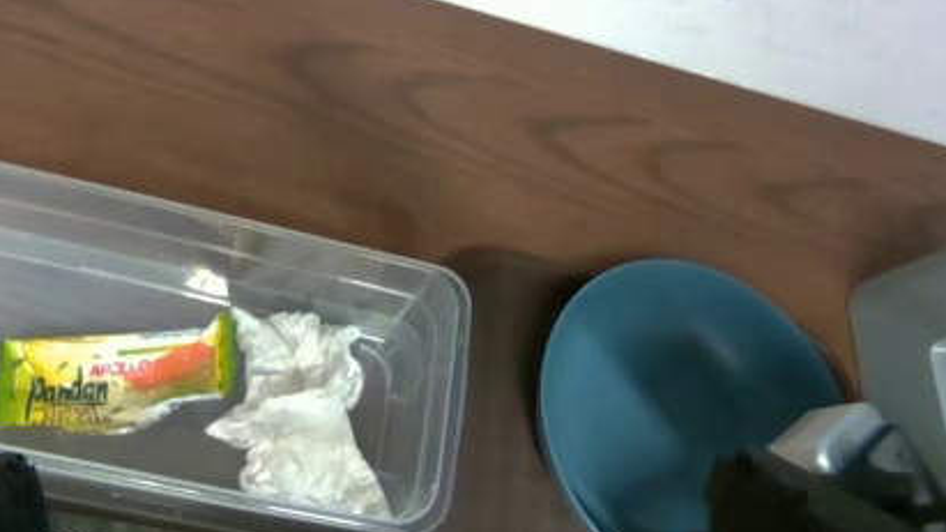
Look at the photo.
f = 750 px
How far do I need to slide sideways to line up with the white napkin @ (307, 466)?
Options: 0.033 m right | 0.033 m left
0.033 m left

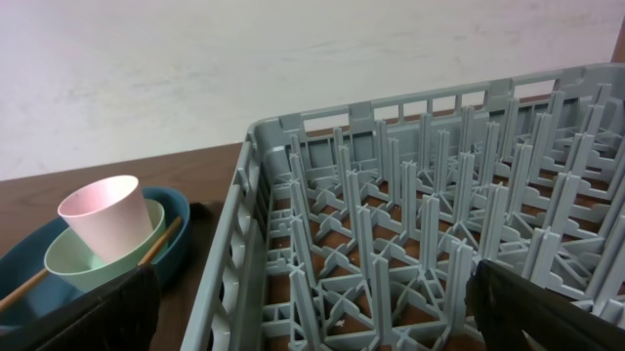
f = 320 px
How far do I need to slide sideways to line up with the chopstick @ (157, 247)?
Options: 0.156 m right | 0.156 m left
0.156 m left

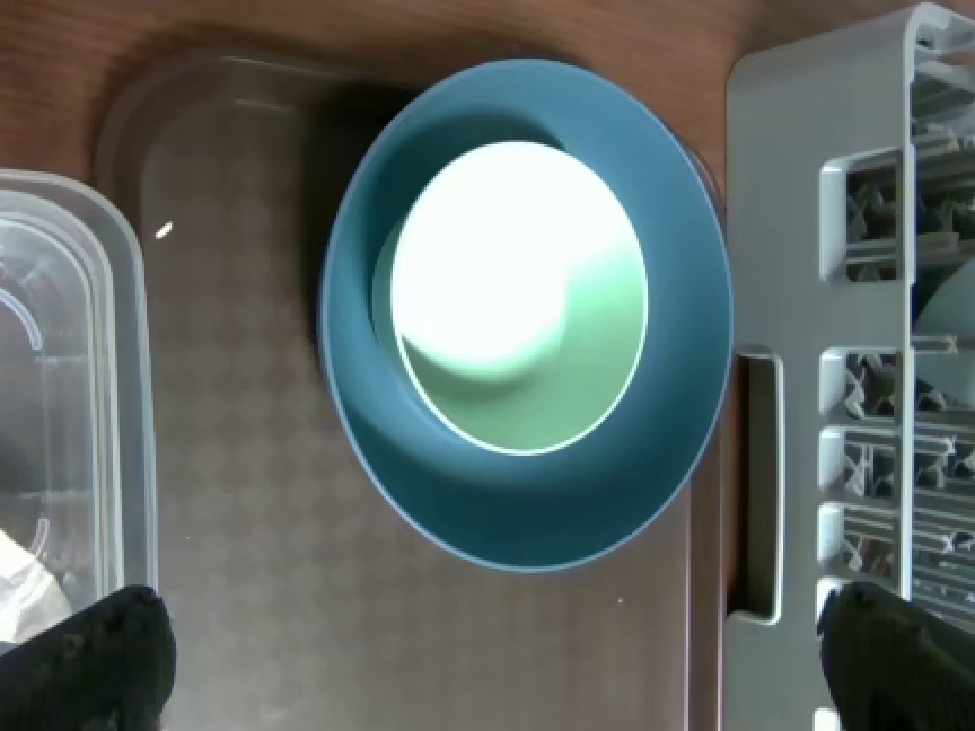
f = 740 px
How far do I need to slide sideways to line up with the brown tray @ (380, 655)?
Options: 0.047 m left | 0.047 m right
0.047 m left

